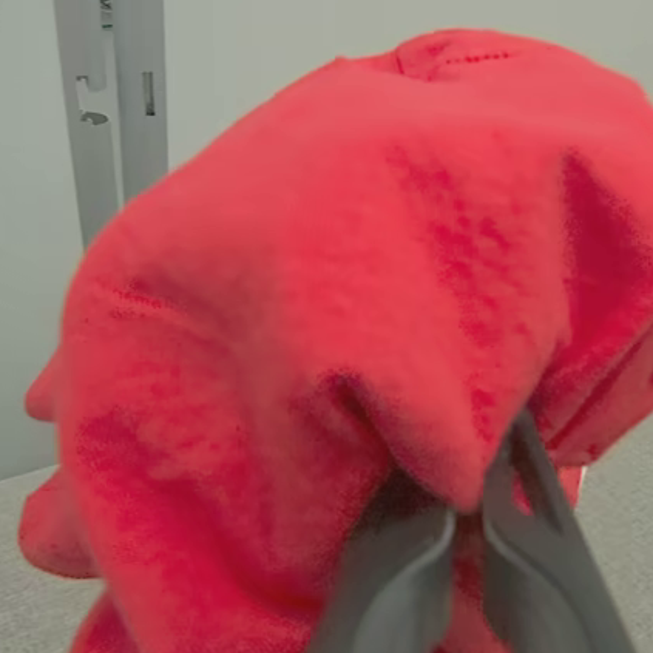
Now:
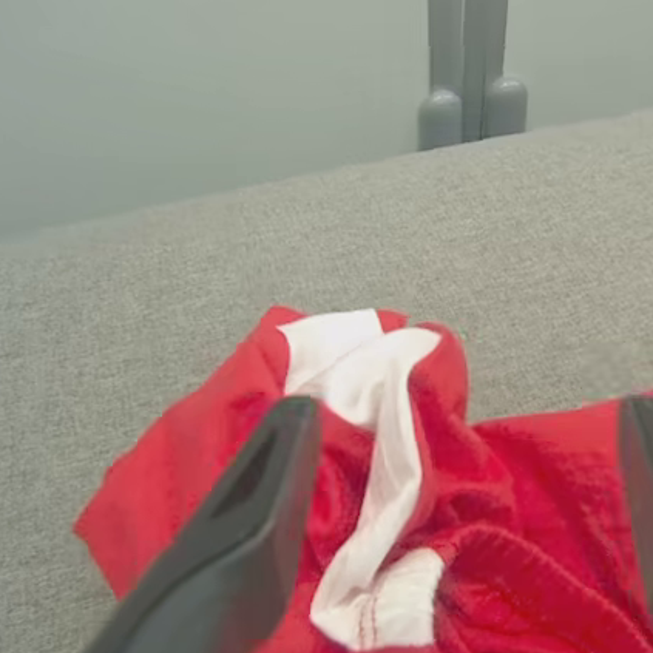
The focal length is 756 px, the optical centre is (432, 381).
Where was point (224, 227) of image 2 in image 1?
out of view
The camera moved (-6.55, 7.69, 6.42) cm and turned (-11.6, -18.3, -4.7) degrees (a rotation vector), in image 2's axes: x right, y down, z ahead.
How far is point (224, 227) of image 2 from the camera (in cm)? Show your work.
Same point in image 1: out of view, so can't triangulate
Estimated depth ≈ 36.1 cm
